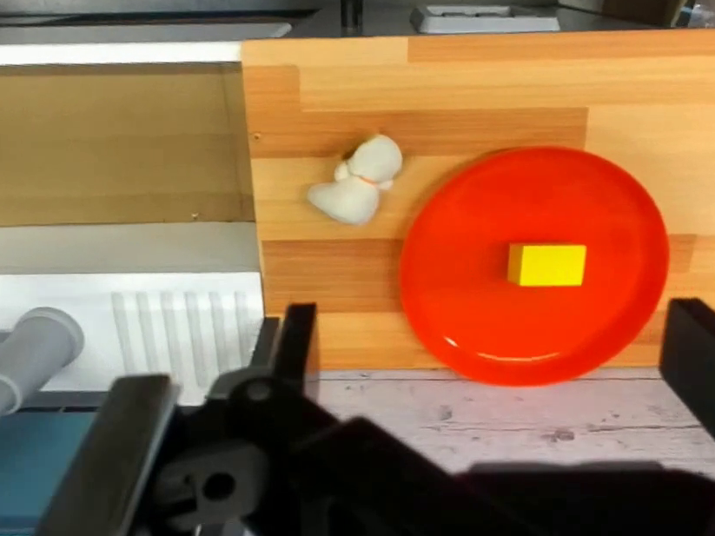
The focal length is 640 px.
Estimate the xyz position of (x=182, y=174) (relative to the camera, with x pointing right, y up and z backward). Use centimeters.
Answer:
(-14.8, 8.0, -54.7)

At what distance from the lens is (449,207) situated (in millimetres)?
440

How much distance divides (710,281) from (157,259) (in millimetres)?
419

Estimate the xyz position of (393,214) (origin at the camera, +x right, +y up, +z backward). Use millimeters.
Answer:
(25, 38, -449)

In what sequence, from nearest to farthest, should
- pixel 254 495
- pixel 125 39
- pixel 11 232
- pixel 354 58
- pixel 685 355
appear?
pixel 254 495 < pixel 685 355 < pixel 354 58 < pixel 125 39 < pixel 11 232

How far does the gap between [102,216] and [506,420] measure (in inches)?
15.00

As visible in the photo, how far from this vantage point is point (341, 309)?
484 mm

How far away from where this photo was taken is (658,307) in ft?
1.53

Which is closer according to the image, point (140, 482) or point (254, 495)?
point (140, 482)

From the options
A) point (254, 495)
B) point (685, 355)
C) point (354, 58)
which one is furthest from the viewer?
point (354, 58)

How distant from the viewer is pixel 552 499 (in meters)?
0.09

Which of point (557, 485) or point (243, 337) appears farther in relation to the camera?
point (243, 337)

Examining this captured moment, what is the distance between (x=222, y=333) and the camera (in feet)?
1.65

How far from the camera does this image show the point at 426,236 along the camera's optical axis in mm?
450

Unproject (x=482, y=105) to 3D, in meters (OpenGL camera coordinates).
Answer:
(0.083, 0.107, -0.415)

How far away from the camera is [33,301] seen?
1.664ft

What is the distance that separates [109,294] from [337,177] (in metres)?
0.21

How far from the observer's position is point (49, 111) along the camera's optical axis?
0.53 meters

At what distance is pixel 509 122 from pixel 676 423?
266 mm

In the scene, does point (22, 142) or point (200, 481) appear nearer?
point (200, 481)

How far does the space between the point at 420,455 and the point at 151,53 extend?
438mm

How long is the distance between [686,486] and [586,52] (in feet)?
1.20

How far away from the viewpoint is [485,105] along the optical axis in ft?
1.36
